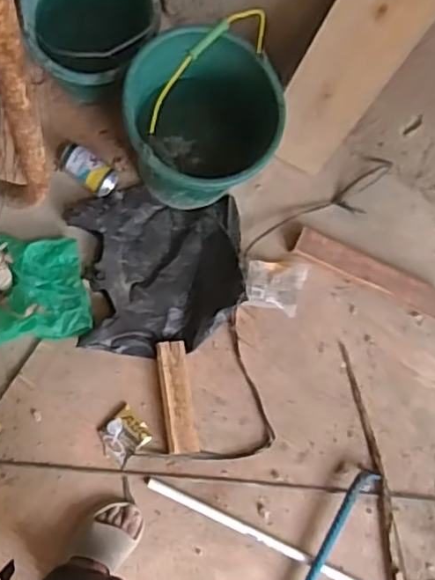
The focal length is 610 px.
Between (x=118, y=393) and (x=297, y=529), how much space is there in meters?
0.47

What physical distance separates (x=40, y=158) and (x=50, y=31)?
0.81m

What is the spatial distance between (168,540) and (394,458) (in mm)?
513

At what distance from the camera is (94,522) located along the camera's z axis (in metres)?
1.14

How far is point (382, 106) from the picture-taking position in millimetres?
1306

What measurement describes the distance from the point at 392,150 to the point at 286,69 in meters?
0.28

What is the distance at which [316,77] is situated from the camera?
124.2 centimetres

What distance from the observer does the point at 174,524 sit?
120.8 cm

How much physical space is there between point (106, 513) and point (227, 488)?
0.26 meters

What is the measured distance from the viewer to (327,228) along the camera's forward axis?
1.46m

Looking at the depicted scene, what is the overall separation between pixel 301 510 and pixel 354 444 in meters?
0.18

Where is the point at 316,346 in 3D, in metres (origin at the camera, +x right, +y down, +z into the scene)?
(0.205, 0.134, 1.364)

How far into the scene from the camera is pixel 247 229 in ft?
4.61

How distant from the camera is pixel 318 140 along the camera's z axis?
1367 mm

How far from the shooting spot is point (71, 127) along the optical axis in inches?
53.62

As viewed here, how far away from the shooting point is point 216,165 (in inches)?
50.42

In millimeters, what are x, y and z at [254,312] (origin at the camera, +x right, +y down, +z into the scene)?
(71, 61, 1346)

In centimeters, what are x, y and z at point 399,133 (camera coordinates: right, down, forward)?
(34.1, -28.3, 136.1)
